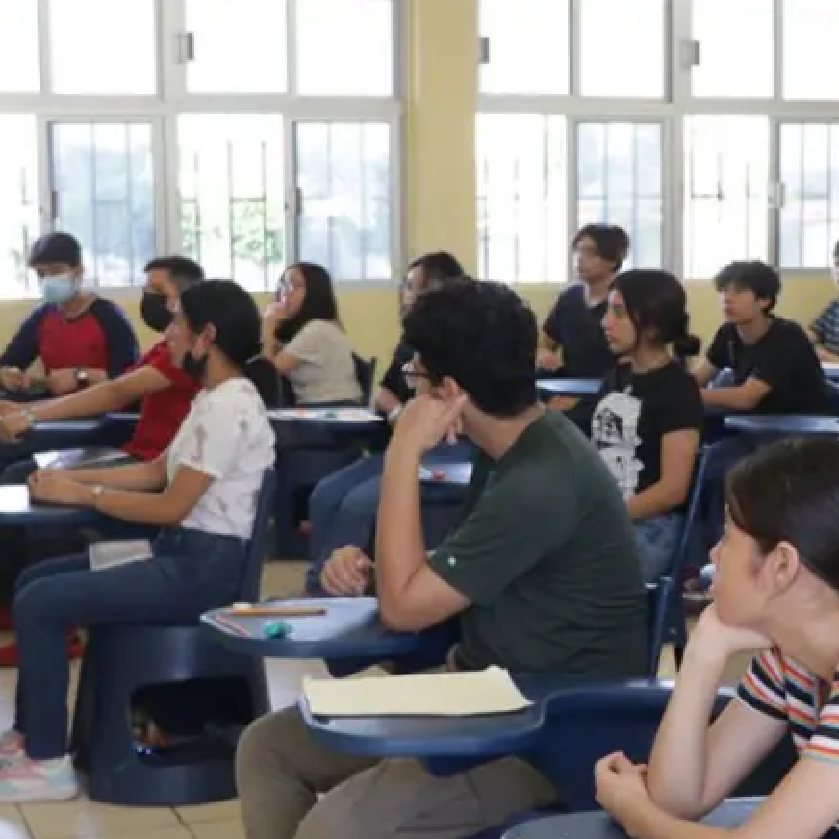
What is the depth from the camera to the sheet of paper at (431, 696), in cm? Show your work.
Opposite edges: (303, 704), (519, 689)
Actual span across the line of sight ≈ 28.6 cm
Span in pixels = sqrt((519 - 303)^2 + (704 - 689)^2) = 217 px
Focal length ≈ 1970 px
Depth = focal length * actual span / span in pixels = 1970 * 28.6 / 217 = 259.6 cm
